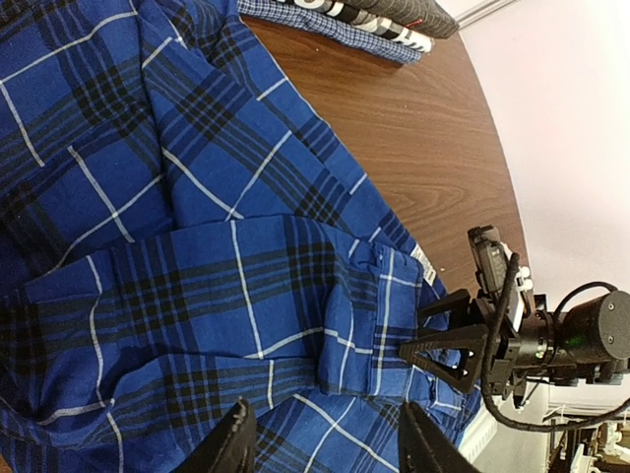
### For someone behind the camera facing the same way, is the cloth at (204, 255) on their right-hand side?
no

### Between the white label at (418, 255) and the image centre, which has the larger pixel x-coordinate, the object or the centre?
the object

